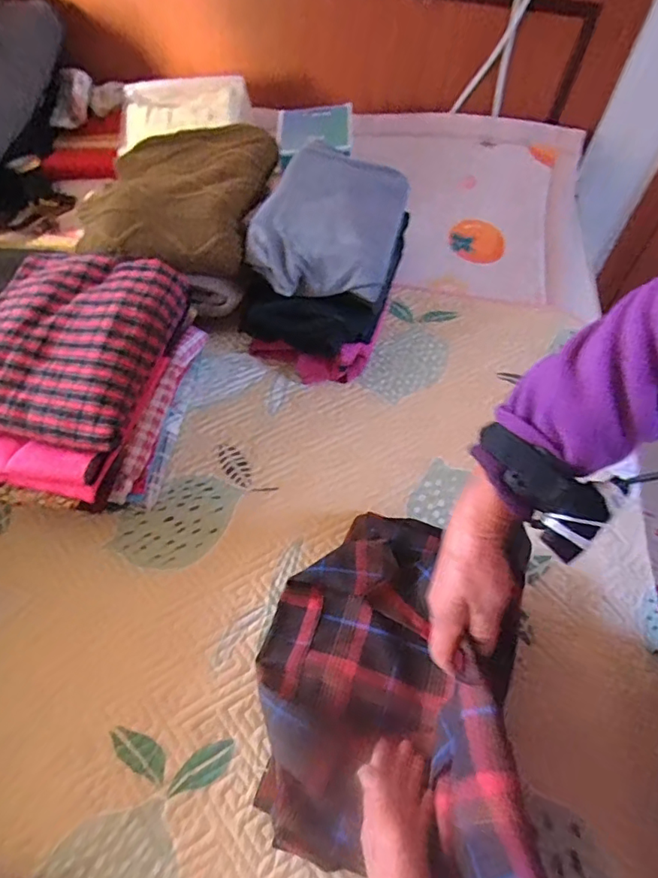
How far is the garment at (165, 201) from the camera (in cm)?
72.3
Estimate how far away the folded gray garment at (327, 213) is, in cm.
71.4
